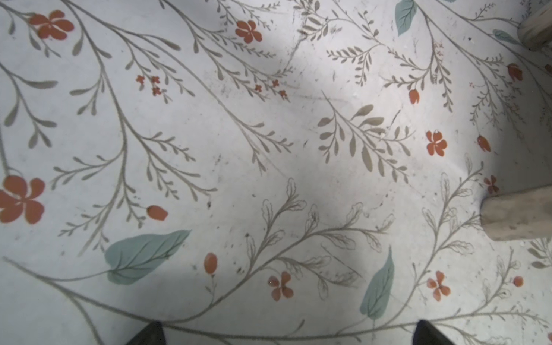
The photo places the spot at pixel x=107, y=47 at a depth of 12.8cm.
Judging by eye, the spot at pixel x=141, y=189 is 11.3cm from the camera.
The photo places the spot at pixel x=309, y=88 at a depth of 14.5cm.
